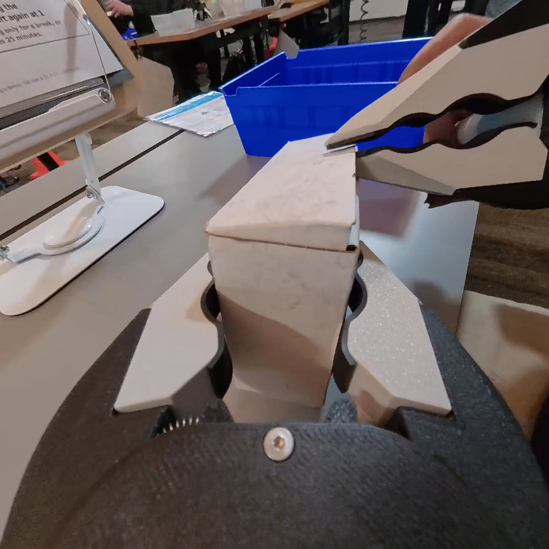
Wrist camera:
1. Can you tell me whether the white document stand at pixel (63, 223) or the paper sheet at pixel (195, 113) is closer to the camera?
The white document stand is closest.
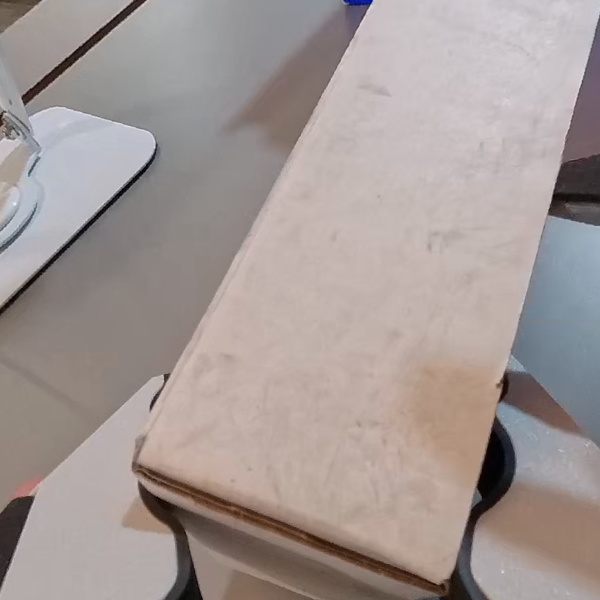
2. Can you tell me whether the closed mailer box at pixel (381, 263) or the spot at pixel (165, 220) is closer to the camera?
The closed mailer box at pixel (381, 263) is closest.
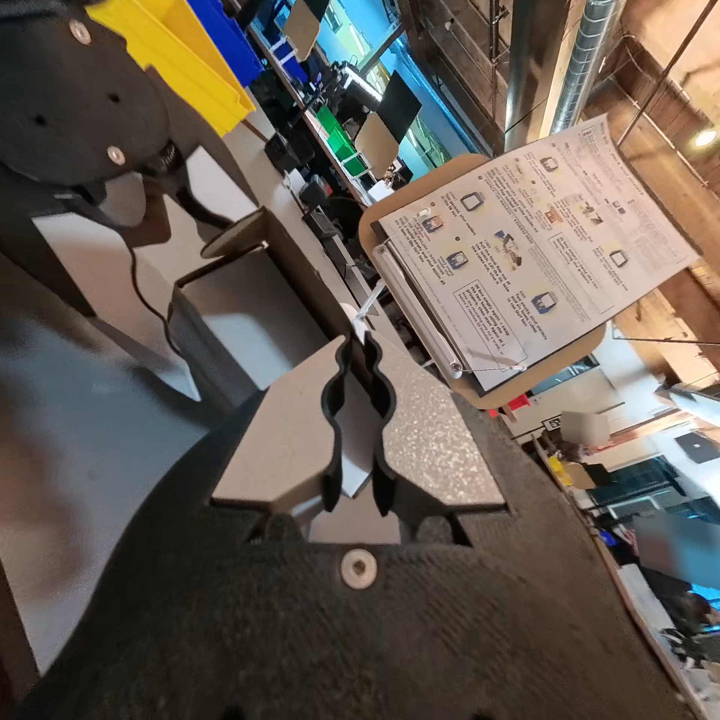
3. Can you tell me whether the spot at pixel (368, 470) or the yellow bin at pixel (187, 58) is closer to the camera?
The spot at pixel (368, 470) is closest.
